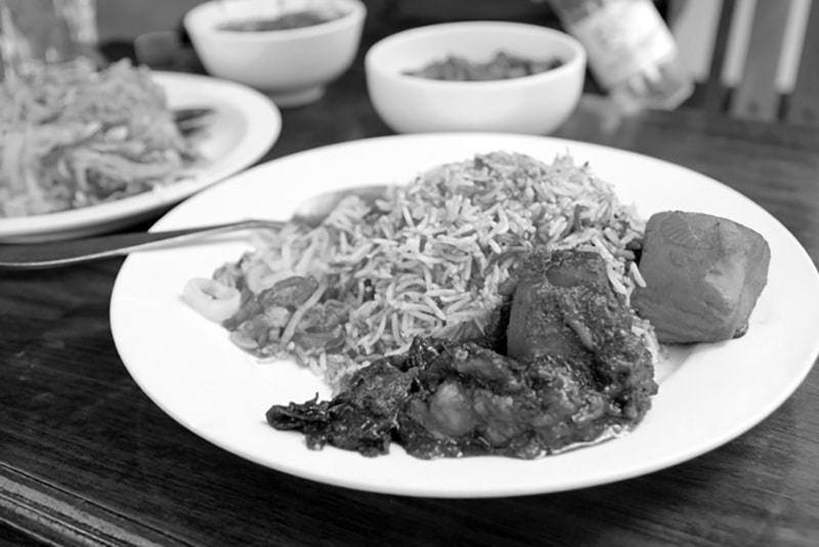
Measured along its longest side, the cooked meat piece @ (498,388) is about 12 centimetres.
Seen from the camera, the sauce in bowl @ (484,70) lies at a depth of 66 centimetres.
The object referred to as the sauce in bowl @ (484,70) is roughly 9 centimetres long.
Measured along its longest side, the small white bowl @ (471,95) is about 12 centimetres.
